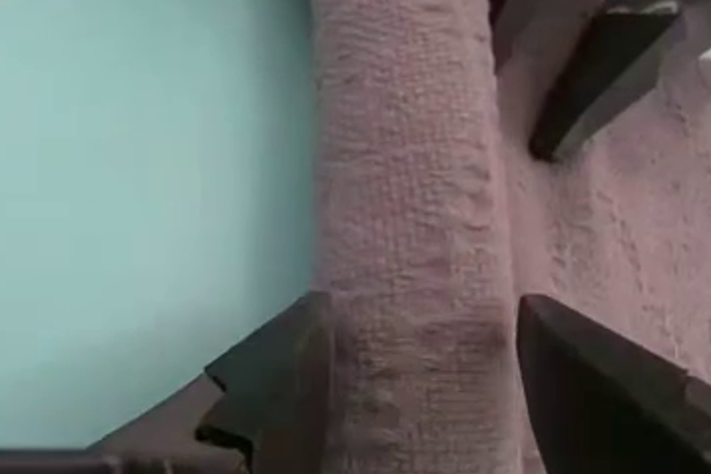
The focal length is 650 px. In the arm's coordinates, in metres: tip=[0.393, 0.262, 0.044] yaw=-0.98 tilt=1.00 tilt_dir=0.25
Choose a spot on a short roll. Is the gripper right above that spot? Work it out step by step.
Short roll: at (399, 150)
Going straight down, the gripper lands at: (398, 336)
Gap right in the image: about -0.004 m
Gap up in the image: about 0.036 m
Image right, in the arm's axes = (cos(yaw), sin(yaw)) = (cos(-0.98), sin(-0.98)) = (0.557, -0.830)
Image up, in the arm's axes = (-sin(yaw), cos(yaw)) = (0.830, 0.557)
Move = gap right * image right + gap up * image up = -0.004 * (0.557, -0.830) + 0.036 * (0.830, 0.557) = (0.028, 0.023) m
Target = tip + move = (0.393, 0.262) + (0.028, 0.023) = (0.421, 0.285) m
Length of the move = sqrt(0.028^2 + 0.023^2) = 0.036 m
Lined up (within 0.02 m)? 0.036 >= 0.02, so no
